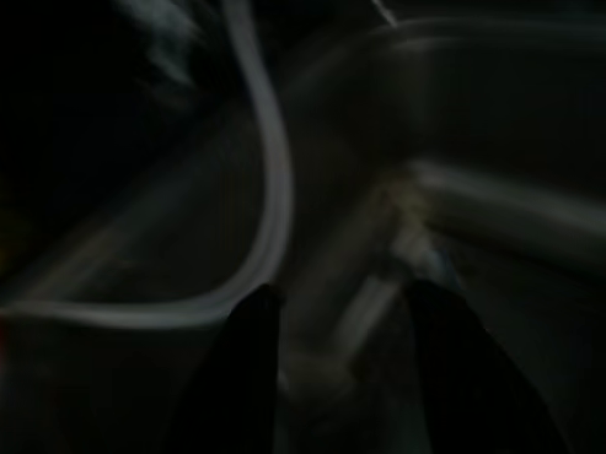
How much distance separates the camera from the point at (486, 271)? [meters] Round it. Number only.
0.51
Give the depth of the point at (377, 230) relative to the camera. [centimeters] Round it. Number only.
55
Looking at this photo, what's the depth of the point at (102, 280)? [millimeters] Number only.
326
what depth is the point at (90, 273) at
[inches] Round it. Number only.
13
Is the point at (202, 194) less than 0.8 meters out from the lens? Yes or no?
Yes.
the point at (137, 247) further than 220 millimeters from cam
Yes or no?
Yes.
